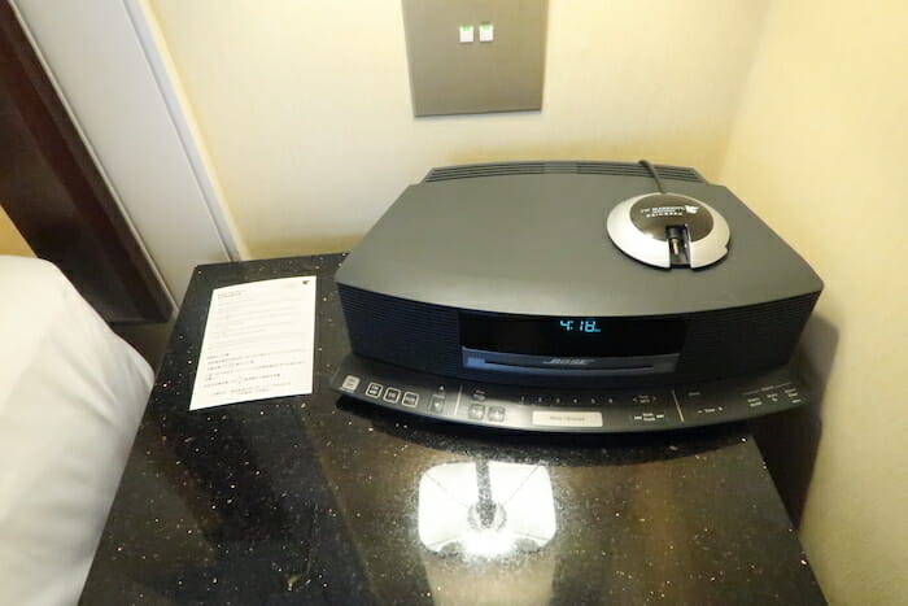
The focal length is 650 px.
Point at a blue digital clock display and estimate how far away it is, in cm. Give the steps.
Pixel: (571, 335)
Edge pixels: (462, 332), (682, 338)
Span in the image = √((682 − 462)² + (338 − 332)²) = 220 px
Actual span ≈ 15.4 cm
Depth = focal length × actual span / span in the image = 650 × 15.4 / 220 = 45.5 cm
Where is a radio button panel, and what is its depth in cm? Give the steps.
Pixel: (568, 402)
Edge pixels: (331, 383), (802, 402)
Span in the image = √((802 − 331)² + (402 − 383)²) = 471 px
Actual span ≈ 35.3 cm
Depth = focal length × actual span / span in the image = 650 × 35.3 / 471 = 48.7 cm
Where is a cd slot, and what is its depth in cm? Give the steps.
Pixel: (568, 363)
Edge pixels: (462, 358), (675, 366)
Span in the image = √((675 − 462)² + (366 − 358)²) = 213 px
Actual span ≈ 15.5 cm
Depth = focal length × actual span / span in the image = 650 × 15.5 / 213 = 47.3 cm
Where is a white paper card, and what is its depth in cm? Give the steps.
Pixel: (257, 343)
Edge pixels: (197, 409), (313, 275)
Span in the image = √((313 − 197)² + (409 − 275)²) = 177 px
Actual span ≈ 15.5 cm
Depth = focal length × actual span / span in the image = 650 × 15.5 / 177 = 56.9 cm
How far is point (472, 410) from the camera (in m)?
0.487
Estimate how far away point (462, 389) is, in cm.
49.9
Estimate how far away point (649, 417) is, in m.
0.477
